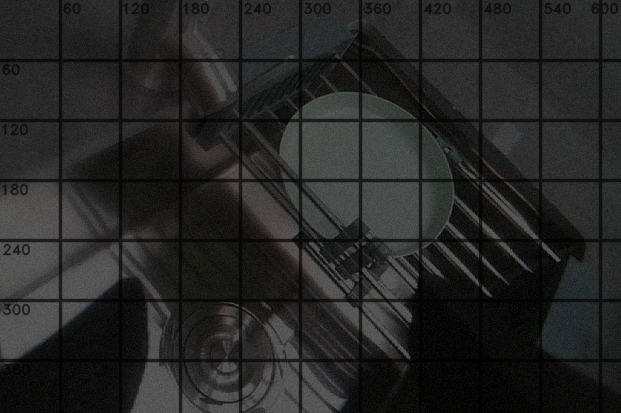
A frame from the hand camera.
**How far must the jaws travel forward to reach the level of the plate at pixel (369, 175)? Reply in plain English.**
41.1 cm along the approach axis.

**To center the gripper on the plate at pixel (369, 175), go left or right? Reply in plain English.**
For the plate at pixel (369, 175), it's right.

